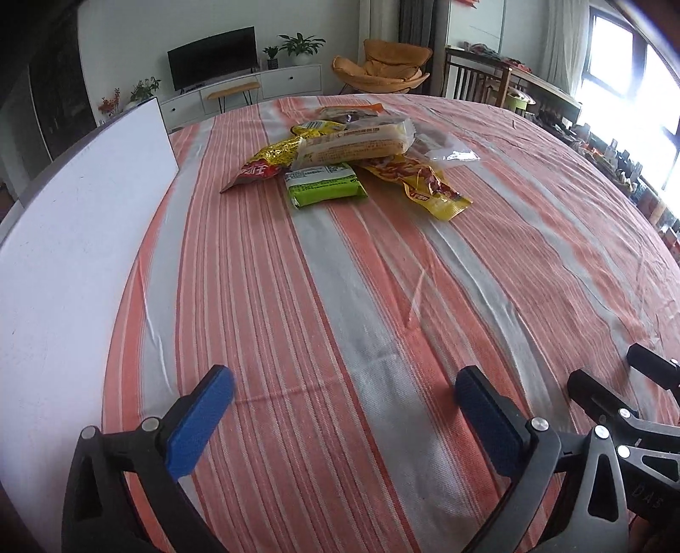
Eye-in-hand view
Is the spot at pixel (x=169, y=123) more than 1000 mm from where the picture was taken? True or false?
true
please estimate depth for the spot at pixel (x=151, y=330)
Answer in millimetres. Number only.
124
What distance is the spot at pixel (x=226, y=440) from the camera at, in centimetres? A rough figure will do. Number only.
9
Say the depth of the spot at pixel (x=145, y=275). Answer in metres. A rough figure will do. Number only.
0.15
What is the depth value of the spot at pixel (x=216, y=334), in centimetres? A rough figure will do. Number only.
12
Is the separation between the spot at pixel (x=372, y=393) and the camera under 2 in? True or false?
false
